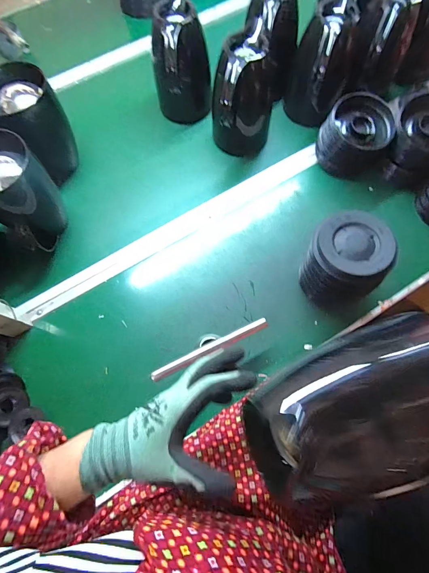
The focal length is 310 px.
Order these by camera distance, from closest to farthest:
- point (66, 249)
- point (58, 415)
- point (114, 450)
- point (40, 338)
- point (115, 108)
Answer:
point (114, 450), point (58, 415), point (40, 338), point (66, 249), point (115, 108)

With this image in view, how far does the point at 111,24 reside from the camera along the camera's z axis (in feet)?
2.812

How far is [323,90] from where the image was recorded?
2.151ft

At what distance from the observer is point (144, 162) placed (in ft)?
2.377

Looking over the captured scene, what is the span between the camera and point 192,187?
0.710 m

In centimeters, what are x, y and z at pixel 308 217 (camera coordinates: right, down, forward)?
(19.4, -14.4, 63.3)

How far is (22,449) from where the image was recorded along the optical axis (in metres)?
0.283

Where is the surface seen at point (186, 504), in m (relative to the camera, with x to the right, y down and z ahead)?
(-0.034, 0.268, 0.375)

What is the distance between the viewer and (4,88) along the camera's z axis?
0.560m

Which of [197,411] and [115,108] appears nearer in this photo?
[197,411]

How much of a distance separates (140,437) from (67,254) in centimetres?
47.1

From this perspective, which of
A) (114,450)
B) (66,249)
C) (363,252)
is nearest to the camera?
(114,450)

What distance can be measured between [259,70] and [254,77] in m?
0.013

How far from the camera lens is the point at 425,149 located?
60.7 cm

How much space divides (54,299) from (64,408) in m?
0.204

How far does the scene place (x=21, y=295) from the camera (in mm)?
604

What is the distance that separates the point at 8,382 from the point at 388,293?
703mm

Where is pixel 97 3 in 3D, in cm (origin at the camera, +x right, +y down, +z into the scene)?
(-33.6, -81.4, 87.7)

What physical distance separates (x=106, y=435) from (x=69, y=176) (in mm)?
582

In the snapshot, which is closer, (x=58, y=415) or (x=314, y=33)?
(x=58, y=415)

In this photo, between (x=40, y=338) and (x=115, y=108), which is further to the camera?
(x=115, y=108)

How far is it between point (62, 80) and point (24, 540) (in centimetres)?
91.7

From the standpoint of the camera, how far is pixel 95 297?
594 mm
